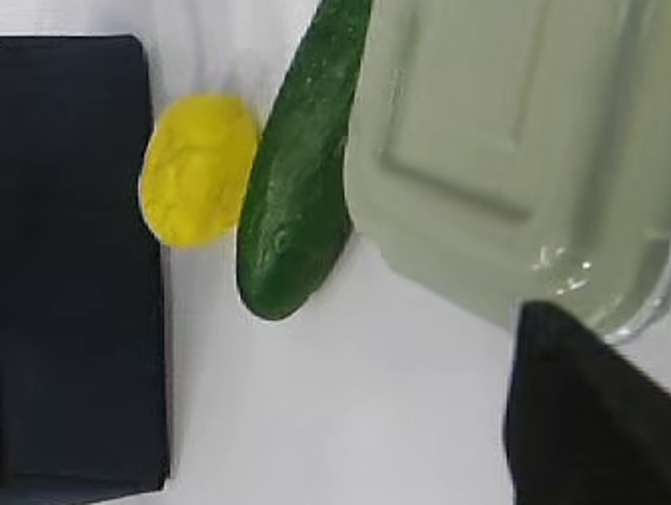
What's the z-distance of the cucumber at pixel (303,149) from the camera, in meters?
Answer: 0.319 meters from the camera.
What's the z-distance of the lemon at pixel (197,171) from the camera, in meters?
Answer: 0.394 meters from the camera.
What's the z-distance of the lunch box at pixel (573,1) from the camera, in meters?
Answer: 0.196 meters from the camera.
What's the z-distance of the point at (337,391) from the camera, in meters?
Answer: 0.363 meters from the camera.
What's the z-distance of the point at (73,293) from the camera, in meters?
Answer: 0.457 meters from the camera.
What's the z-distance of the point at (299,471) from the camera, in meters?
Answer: 0.382 meters from the camera.
